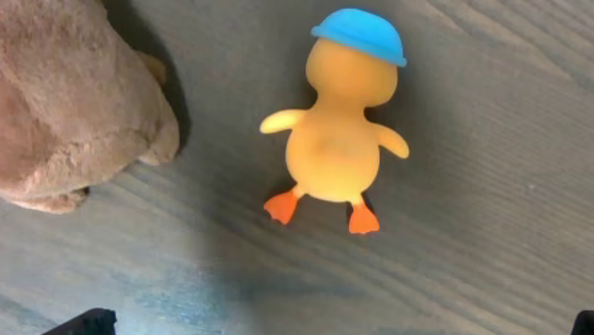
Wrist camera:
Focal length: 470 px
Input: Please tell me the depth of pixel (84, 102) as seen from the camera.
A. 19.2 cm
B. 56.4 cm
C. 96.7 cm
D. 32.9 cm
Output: A. 19.2 cm
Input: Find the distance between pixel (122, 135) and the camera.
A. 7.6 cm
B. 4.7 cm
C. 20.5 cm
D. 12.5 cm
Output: C. 20.5 cm
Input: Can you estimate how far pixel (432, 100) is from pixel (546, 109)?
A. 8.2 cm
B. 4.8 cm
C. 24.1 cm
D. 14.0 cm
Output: A. 8.2 cm
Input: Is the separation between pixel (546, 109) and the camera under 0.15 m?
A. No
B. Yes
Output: A. No
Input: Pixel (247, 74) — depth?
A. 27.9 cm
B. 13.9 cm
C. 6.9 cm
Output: A. 27.9 cm
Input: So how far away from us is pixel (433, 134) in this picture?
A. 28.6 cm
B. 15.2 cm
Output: A. 28.6 cm
